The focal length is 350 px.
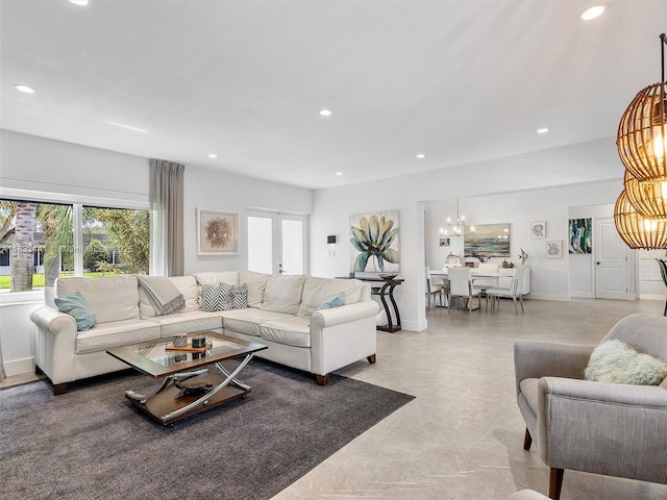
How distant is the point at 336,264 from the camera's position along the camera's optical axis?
22.4 feet

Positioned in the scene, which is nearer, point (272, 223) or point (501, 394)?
point (501, 394)

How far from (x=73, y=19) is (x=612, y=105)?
4.02m

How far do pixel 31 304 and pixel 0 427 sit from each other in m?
1.79

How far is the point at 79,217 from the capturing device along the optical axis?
429cm

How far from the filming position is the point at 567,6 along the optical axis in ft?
5.79

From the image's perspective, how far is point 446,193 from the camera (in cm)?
529

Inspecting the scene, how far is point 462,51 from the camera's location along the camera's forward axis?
2.18m

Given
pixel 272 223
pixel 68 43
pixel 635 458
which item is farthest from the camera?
pixel 272 223

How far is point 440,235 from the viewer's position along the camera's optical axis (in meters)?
10.3

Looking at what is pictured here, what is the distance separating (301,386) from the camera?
130 inches

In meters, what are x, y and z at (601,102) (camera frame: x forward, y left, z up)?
(2.98, -2.29, 1.26)

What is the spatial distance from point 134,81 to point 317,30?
1.51 metres

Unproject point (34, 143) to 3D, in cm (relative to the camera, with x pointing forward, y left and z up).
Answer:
(381, 326, 116)

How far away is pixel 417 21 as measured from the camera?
190cm

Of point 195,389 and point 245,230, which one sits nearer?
point 195,389

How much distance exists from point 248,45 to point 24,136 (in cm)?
322

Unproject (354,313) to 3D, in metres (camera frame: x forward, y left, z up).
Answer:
(3.68, -0.23, -0.66)

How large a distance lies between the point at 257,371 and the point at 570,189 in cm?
852

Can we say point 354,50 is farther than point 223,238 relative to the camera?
No

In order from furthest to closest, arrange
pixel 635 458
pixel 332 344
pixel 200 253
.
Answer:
pixel 200 253 > pixel 332 344 > pixel 635 458

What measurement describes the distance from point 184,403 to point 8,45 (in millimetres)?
2660

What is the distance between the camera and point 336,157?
469cm
